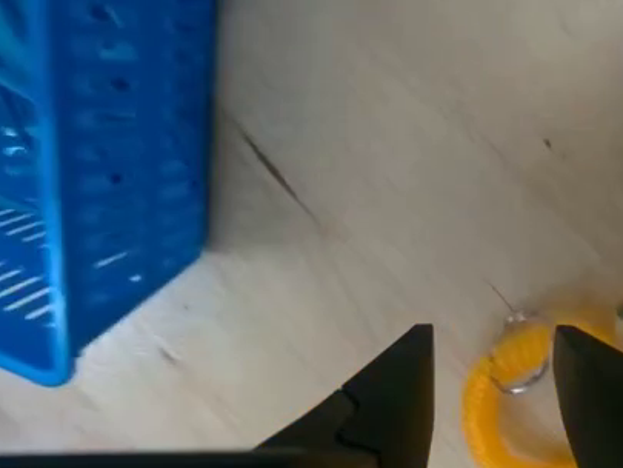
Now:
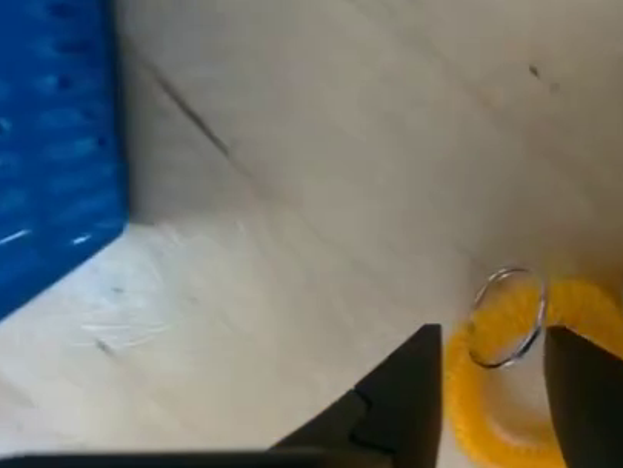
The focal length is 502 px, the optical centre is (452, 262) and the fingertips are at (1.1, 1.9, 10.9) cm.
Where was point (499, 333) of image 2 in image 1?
[516, 363]
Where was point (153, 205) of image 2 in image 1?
[227, 237]
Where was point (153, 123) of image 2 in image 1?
[234, 170]
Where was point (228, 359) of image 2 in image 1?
[279, 371]
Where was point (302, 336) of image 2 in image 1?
[345, 353]
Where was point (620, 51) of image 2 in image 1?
[614, 129]
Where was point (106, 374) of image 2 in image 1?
[170, 382]
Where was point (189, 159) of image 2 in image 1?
[262, 199]
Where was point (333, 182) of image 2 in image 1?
[382, 224]
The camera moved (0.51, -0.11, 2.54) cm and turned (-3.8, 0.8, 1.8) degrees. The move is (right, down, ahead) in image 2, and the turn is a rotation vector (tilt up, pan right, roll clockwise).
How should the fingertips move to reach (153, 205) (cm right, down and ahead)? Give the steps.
Match in image 1: (227, 237)
Lens distortion: small
Without the rotation = (227, 237) rotated by (3.8, -0.8, -1.8) degrees = (216, 210)
Shift in x = 216 - 153 = 63 px
Pixels from centre = 216 - 452 = -236 px
Depth = (focal length * move right - pixels from centre * move ahead) / shift = (502 * 0.51 - (-236) * 2.54) / 63 = (256.02 - (-599.44)) / 63 = 855.46 / 63 = 13.6 cm
Right of the camera = (x - centre x) * depth / focal length = (153 - 452) * 13.6 / 502 = -8.1 cm
Down from the camera = (y - centre y) * depth / focal length = (205 - 262) * 13.6 / 502 = -1.5 cm
From the fingertips = (right, down, depth) - fingertips = (-8.1, -1.5, 13.6) - (1.1, 1.9, 10.9) = (-9.2, -3.4, 2.7) cm
Between the fingers? no
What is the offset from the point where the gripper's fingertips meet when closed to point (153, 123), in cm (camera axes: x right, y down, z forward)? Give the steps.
Match in image 1: (234, 170)
Lens distortion: small
Without the rotation = (234, 170) rotated by (3.8, -0.8, -1.8) degrees = (219, 142)
Shift in x = 219 - 153 = 66 px
Pixels from centre = 219 - 452 = -233 px
Depth = (focal length * move right - pixels from centre * move ahead) / shift = (502 * 0.51 - (-233) * 2.54) / 66 = (256.02 - (-591.82)) / 66 = 847.84 / 66 = 12.8 cm
Right of the camera = (x - centre x) * depth / focal length = (153 - 452) * 12.8 / 502 = -7.6 cm
Down from the camera = (y - centre y) * depth / focal length = (123 - 262) * 12.8 / 502 = -3.5 cm
From the fingertips = (right, down, depth) - fingertips = (-7.6, -3.5, 12.8) - (1.1, 1.9, 10.9) = (-8.7, -5.4, 1.9) cm
Between the fingers? no
